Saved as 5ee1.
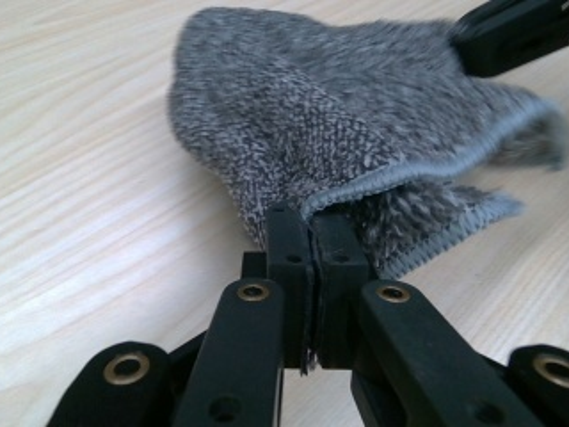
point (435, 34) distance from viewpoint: 6 inches.
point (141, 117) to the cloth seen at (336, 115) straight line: 5 inches.
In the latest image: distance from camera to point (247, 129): 5 inches.
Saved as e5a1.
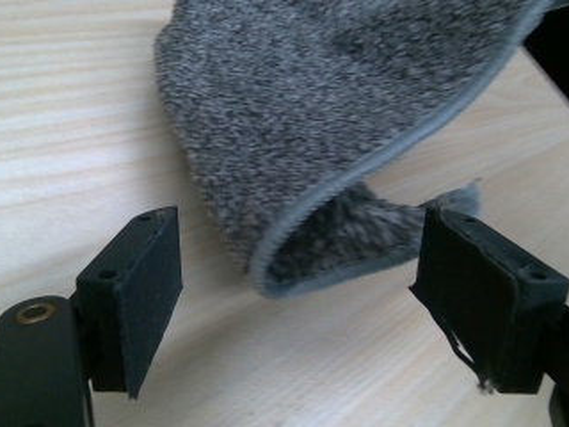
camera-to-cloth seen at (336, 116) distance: 4 inches.
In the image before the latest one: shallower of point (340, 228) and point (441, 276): Point (340, 228).
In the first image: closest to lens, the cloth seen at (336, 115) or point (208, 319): The cloth seen at (336, 115).
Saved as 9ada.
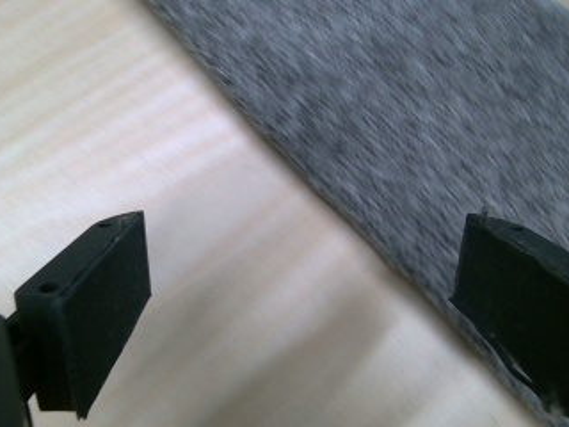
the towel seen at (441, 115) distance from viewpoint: 6 inches.
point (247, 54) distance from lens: 6 inches.
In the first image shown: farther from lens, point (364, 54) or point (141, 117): Point (141, 117).
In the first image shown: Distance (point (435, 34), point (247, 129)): 3 inches.
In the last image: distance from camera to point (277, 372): 5 inches.
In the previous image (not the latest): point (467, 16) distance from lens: 4 inches.
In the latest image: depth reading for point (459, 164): 5 inches.
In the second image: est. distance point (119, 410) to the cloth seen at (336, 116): 4 inches.
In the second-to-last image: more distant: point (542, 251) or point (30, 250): Point (542, 251).
